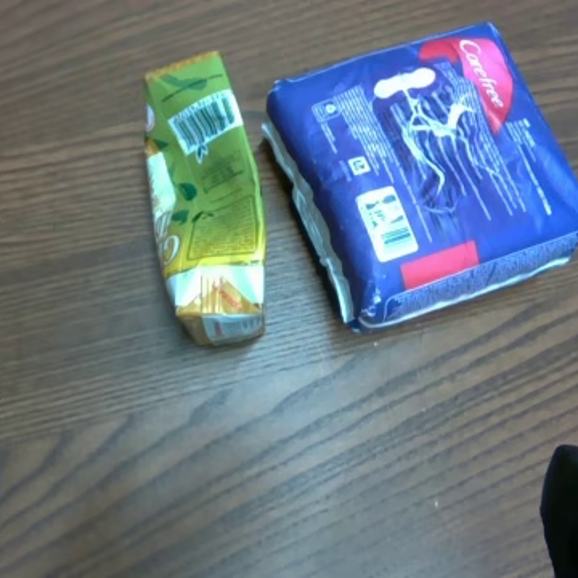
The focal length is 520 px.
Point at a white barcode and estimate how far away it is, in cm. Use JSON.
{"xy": [381, 209], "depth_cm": 23.6}
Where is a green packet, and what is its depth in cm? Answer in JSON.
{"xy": [203, 175], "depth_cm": 24.0}
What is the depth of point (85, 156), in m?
0.299
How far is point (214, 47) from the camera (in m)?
0.325
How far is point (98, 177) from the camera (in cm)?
29.6
